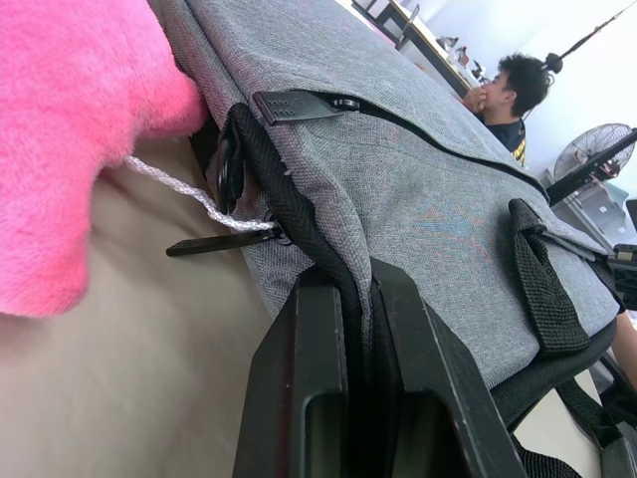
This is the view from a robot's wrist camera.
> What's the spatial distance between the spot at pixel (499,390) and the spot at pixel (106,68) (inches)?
Somewhere around 5.5 in.
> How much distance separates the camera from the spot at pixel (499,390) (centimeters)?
Depth: 12.0 cm.
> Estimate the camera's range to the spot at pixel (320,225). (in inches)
Roughly 3.3 in.
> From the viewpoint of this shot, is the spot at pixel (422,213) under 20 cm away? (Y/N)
Y.
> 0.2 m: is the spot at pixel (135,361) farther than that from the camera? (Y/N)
N.
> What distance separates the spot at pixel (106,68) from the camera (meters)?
The spot at pixel (106,68) sits about 0.091 m away.
